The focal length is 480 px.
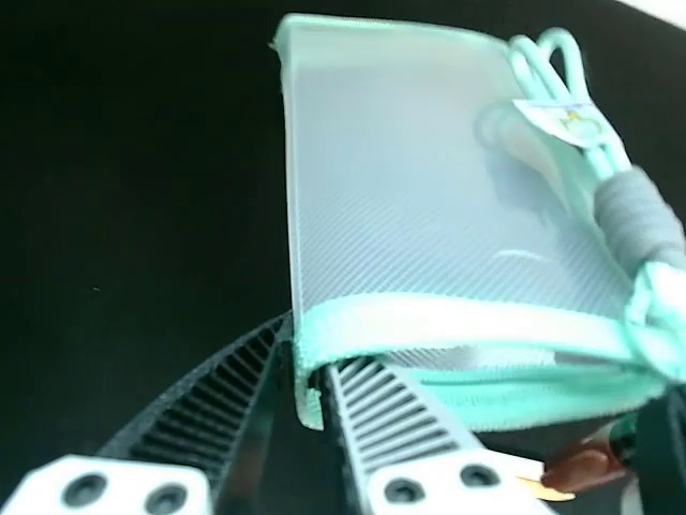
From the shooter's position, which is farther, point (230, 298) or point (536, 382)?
point (230, 298)

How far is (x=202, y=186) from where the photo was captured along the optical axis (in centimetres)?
31.5

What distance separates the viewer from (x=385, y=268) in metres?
0.165

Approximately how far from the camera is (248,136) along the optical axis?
32.2cm

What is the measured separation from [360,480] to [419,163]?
0.478 feet

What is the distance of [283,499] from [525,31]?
360 mm

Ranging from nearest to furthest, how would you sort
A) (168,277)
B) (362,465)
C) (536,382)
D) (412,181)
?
(362,465) < (536,382) < (412,181) < (168,277)

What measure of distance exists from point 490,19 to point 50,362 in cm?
37.4

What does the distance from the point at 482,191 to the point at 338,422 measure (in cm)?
12.9

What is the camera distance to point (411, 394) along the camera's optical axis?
0.100 meters

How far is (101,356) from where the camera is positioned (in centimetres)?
29.6

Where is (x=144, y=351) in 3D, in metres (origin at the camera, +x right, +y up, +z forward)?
(-0.122, -0.055, 0.299)

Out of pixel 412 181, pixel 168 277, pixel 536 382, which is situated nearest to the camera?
pixel 536 382

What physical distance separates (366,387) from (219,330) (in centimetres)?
21.9

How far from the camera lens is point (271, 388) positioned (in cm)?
11.8

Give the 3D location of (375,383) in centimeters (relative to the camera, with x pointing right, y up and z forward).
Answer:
(0.7, -2.6, 10.4)

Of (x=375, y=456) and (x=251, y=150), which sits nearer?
(x=375, y=456)

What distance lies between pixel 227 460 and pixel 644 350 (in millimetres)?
106

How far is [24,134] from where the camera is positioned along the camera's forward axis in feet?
1.013

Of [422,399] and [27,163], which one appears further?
[27,163]

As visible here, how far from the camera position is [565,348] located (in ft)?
0.399

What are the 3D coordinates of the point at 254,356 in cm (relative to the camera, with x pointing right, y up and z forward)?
(-2.1, -2.3, 11.8)

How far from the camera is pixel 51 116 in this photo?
0.312 meters
